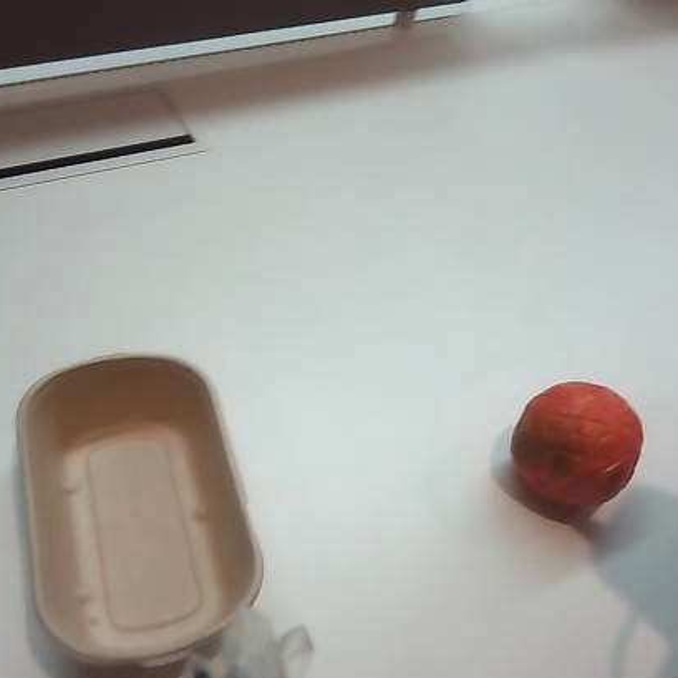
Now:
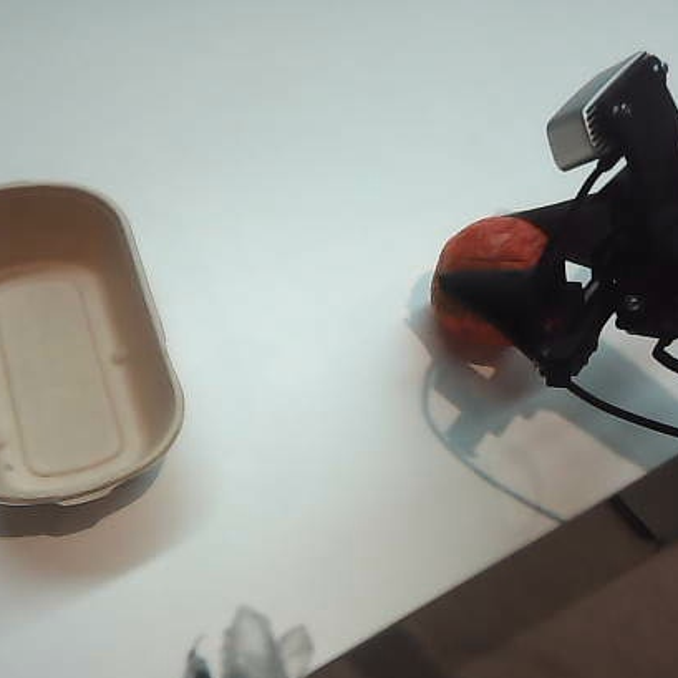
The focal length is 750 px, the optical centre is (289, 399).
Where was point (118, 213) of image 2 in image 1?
[206, 381]
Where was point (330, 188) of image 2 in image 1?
[403, 345]
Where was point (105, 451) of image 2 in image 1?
[187, 607]
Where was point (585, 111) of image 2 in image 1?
moved
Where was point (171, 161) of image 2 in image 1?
[254, 326]
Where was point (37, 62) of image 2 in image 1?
[136, 244]
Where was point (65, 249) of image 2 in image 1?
[155, 410]
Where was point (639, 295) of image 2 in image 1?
moved
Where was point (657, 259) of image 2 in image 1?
moved
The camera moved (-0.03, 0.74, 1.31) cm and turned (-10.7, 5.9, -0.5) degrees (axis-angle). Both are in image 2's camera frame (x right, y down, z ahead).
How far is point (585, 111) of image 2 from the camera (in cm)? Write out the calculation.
Same point in image 1: it moved, so can't triangulate
Depth ≈ 32.9 cm
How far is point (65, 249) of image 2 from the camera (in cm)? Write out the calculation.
Same point in image 1: (155, 410)
Lens distortion: small
Without the rotation = (155, 410) rotated by (10.7, -5.9, 0.5) degrees = (71, 265)
Parallax in y = 265 − 249 = 16 px
Pixels from centre = 265 − 399 = -134 px
Depth = (focal length × move down − pixels from centre × move ahead) / parallax = (750 × 0.74 − (-134) × 1.31) / 16 = (555 − (-175.54)) / 16 = 730.54 / 16 = 45.7 cm
